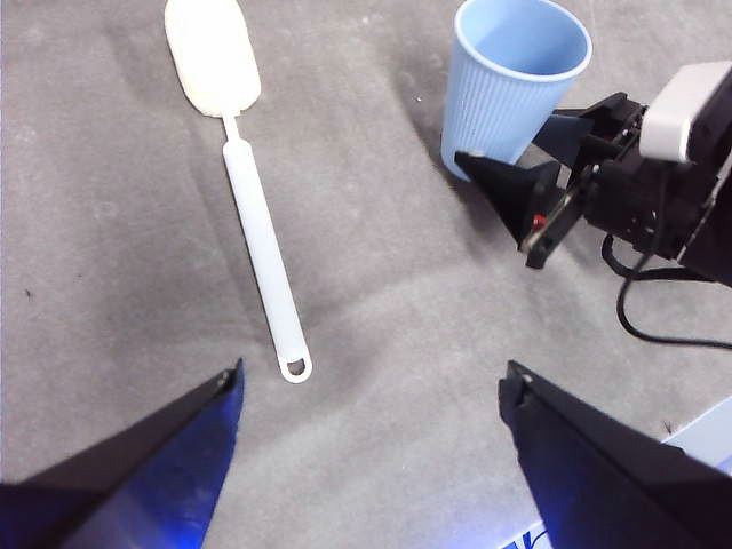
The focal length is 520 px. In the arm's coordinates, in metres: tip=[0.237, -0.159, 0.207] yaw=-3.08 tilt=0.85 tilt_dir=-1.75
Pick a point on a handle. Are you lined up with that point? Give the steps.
Handle: at (280, 311)
Where the gripper would land if it went straight down: (289, 466)
Error right in the picture ≈ -0.013 m
Error up in the picture ≈ 0.088 m
Picture right, in the arm's axes = (cos(yaw), sin(yaw)) = (cos(-3.08), sin(-3.08)) = (-0.998, -0.062)
Picture up, in the arm's axes = (-sin(yaw), cos(yaw)) = (0.062, -0.998)
Move = error right * picture right + error up * picture up = -0.013 * (-0.998, -0.062) + 0.088 * (0.062, -0.998) = (0.018, -0.087) m
New position = tip + move = (0.237, -0.159) + (0.018, -0.087) = (0.255, -0.246) m
Distance to move = sqrt(0.018^2 + (-0.087)^2) = 0.089 m
Lined up (within 0.02 m)? 0.089 >= 0.02, so no
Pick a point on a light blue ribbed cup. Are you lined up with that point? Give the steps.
Light blue ribbed cup: at (519, 50)
Where the gripper would land if it went straight down: (289, 466)
Error right in the picture ≈ 0.130 m
Error up in the picture ≈ 0.262 m
Picture right, in the arm's axes = (cos(yaw), sin(yaw)) = (cos(-3.08), sin(-3.08)) = (-0.998, -0.062)
Picture up, in the arm's axes = (-sin(yaw), cos(yaw)) = (0.062, -0.998)
Move = error right * picture right + error up * picture up = 0.130 * (-0.998, -0.062) + 0.262 * (0.062, -0.998) = (-0.113, -0.270) m
New position = tip + move = (0.237, -0.159) + (-0.113, -0.270) = (0.124, -0.429) m
Distance to move = sqrt((-0.113)^2 + (-0.270)^2) = 0.293 m
Lined up (within 0.02 m)? 0.293 >= 0.02, so no
